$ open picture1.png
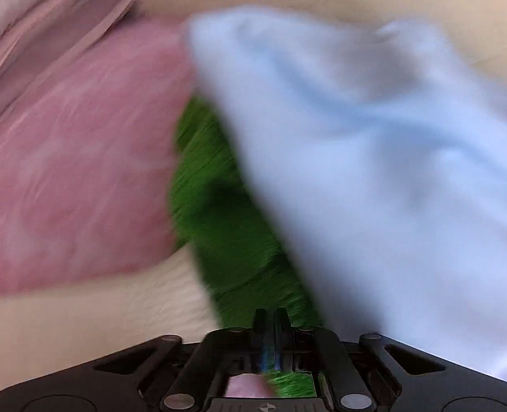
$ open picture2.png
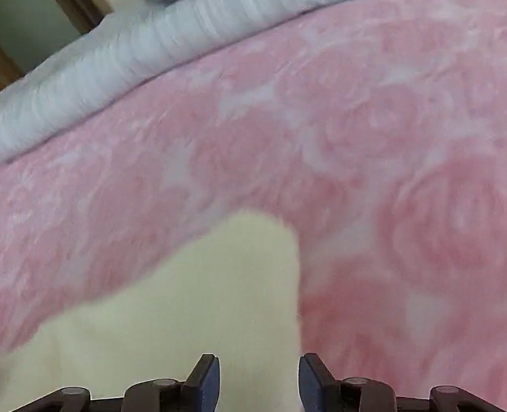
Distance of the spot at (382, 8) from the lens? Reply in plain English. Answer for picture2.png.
The spot at (382, 8) lies at roughly 48.6 centimetres from the camera.

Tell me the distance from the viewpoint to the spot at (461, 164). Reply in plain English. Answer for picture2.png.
The depth of the spot at (461, 164) is 24.0 centimetres.

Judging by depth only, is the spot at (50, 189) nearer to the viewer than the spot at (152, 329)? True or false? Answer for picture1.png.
false

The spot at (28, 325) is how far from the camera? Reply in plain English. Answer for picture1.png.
Seen from the camera, the spot at (28, 325) lies at a depth of 17.5 centimetres.

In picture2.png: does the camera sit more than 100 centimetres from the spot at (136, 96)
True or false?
false

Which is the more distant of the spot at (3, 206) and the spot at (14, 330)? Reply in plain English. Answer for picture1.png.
Of the spot at (3, 206) and the spot at (14, 330), the camera is farther from the spot at (3, 206).

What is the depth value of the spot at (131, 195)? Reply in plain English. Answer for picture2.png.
The spot at (131, 195) appears at a camera distance of 43.6 centimetres.

